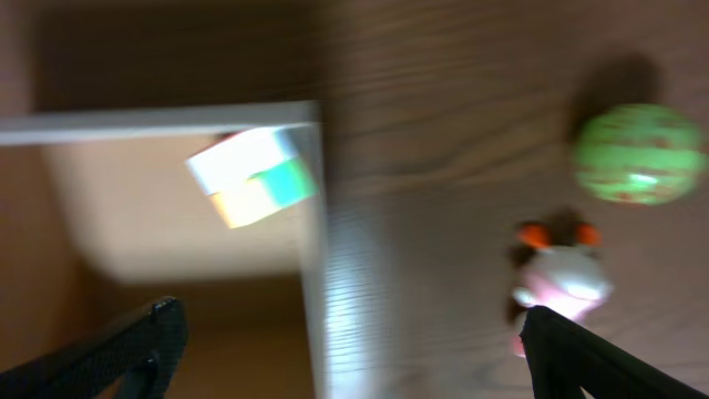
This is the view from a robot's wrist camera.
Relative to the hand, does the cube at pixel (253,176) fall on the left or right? left
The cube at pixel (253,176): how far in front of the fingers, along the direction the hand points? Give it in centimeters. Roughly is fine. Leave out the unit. 12
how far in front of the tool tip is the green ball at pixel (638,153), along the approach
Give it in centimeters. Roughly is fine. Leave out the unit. 14
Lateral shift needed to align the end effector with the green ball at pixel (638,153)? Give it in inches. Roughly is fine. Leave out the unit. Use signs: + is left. -7
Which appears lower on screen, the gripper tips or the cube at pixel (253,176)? the gripper tips
